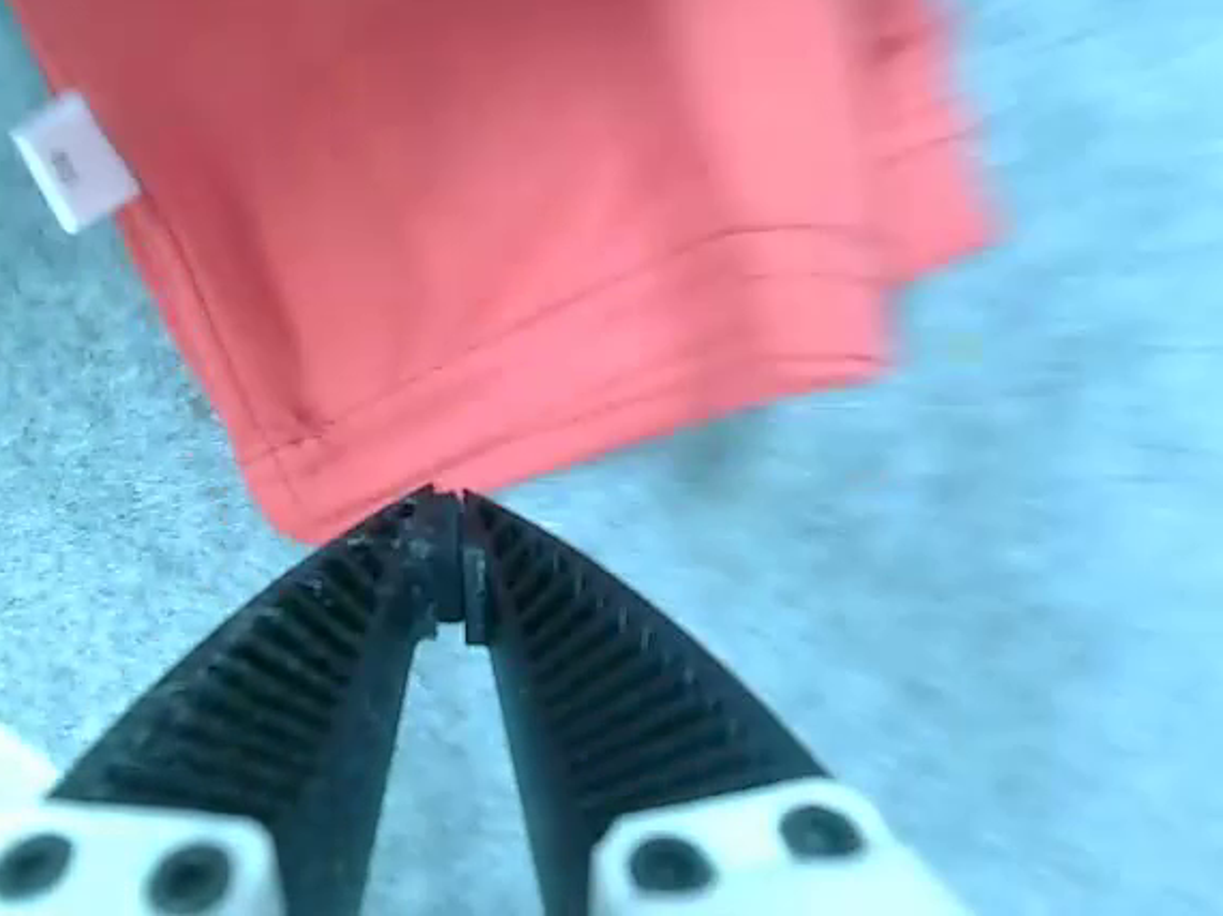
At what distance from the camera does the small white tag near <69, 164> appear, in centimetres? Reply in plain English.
In this image, the depth of the small white tag near <69, 164> is roughly 17.6 cm.

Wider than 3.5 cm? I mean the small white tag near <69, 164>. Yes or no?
no

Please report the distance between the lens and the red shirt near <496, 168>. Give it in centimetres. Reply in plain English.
Measured from the camera, the red shirt near <496, 168> is 18.4 cm away.

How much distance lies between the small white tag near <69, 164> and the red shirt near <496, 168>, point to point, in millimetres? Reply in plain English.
The distance of the small white tag near <69, 164> from the red shirt near <496, 168> is about 77 mm.

